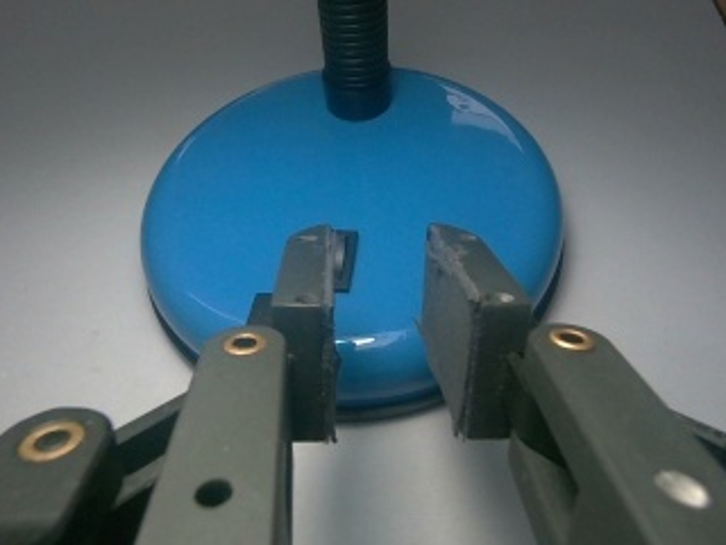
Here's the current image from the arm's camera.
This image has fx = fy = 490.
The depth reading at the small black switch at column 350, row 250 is fourteen centimetres.
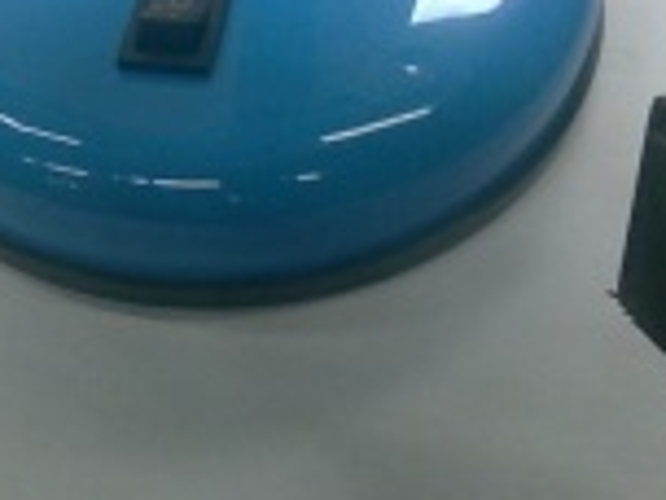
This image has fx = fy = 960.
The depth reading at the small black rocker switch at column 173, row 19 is fifteen centimetres.
